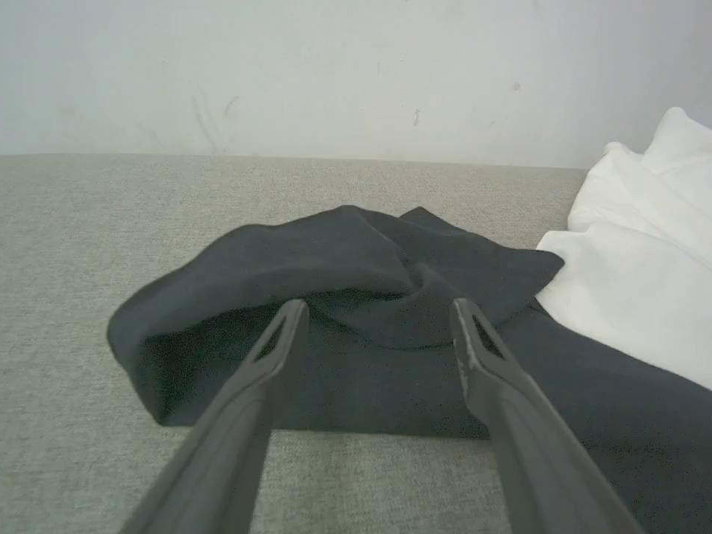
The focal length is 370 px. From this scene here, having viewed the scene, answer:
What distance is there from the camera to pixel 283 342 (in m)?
0.089

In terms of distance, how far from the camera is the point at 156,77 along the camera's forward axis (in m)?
0.424

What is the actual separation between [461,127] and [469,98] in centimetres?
3.9

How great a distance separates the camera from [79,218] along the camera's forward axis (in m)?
0.238

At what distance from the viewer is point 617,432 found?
13.1cm

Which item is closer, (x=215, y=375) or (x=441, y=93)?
(x=215, y=375)

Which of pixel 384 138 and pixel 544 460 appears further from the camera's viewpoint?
pixel 384 138

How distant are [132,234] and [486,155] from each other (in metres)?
0.456

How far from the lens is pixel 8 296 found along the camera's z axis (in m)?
0.185

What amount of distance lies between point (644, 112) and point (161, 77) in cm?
64.0

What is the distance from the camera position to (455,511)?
118 mm

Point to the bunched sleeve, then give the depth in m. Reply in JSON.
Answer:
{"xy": [365, 327], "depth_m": 0.156}

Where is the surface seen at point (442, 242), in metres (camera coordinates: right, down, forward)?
(0.048, -0.014, 0.202)

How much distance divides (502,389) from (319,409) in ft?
0.272

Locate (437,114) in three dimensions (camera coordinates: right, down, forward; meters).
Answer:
(0.106, -0.201, 0.473)

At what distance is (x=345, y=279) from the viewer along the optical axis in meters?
0.145

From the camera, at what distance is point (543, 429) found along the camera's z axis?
0.205 ft

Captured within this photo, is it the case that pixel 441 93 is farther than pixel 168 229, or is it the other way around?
pixel 441 93
